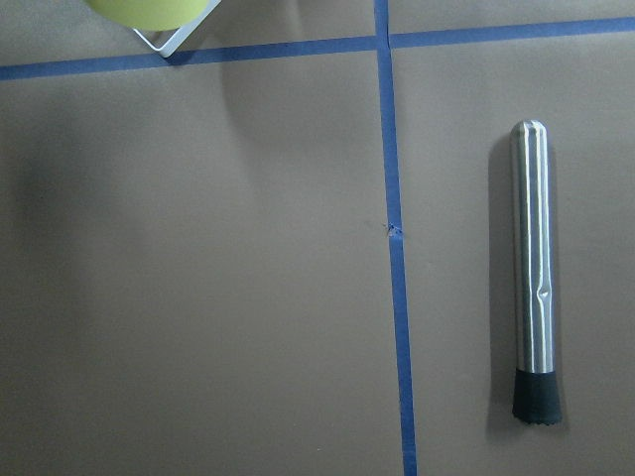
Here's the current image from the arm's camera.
pixel [128, 52] depth from viewpoint:
33.0 cm
pixel [140, 344] observed depth:
34.4 cm
depth reading for pixel [459, 164]:
33.3 cm
Euclidean distance pixel [44, 22] to pixel [140, 344]:
24.3 cm
pixel [130, 396] depth value:
34.6 cm
pixel [459, 164]–pixel [22, 147] distance:
31.8 cm
